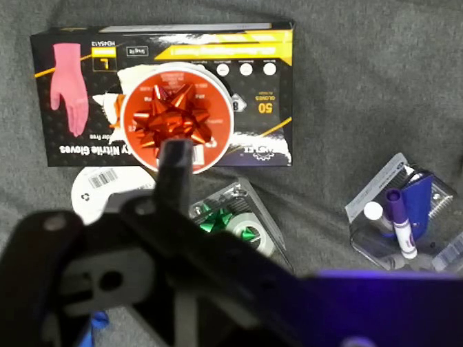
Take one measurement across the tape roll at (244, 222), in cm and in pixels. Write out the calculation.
Physical size ≈ 5.3 cm
Opposite edges: (233, 217), (275, 245)
Apparent size = √((275 − 233)² + (245 − 217)²) = 50 px
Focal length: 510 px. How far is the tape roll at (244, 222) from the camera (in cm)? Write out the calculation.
Distance = focal length × physical size ÷ apparent size = 510 × 5.3 ÷ 50 = 54.1 cm
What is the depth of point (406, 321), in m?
0.085
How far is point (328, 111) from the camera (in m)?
0.520
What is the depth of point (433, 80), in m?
0.504
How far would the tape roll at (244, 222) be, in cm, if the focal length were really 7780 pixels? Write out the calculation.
Distance = focal length × physical size ÷ apparent size = 7780 × 5.3 ÷ 50 = 824.7 cm
